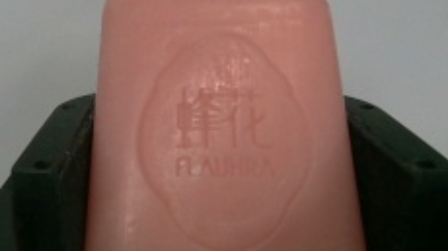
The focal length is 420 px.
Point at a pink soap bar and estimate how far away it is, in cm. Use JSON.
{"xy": [223, 160], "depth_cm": 6.7}
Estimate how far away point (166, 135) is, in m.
0.069
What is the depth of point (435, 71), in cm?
17.8
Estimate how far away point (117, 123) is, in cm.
7.1
